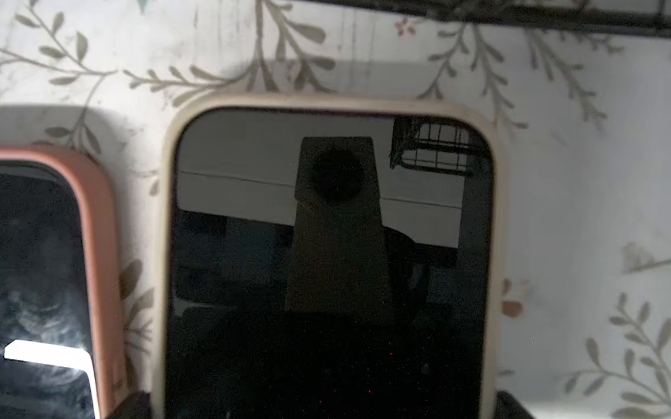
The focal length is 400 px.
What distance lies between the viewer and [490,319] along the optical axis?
0.078m

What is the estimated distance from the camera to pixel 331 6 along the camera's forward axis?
0.293 ft

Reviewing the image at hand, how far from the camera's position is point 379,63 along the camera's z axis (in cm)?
9.2

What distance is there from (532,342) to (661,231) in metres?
0.039

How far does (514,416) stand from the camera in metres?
0.079

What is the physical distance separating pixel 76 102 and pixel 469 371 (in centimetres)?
10.5

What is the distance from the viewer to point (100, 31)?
0.091 m

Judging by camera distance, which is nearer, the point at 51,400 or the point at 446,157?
the point at 446,157

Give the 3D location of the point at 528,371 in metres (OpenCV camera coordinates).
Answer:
(0.049, 0.038, 0.105)

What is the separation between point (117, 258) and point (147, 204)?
0.051 ft

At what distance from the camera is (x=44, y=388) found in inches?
3.97

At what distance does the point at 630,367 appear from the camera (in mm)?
104

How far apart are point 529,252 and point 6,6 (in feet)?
0.449

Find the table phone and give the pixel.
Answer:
[326, 298]

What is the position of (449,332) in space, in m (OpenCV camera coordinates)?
(0.023, 0.023, 0.082)

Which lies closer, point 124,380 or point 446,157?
point 446,157

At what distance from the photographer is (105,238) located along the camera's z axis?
9.6 centimetres
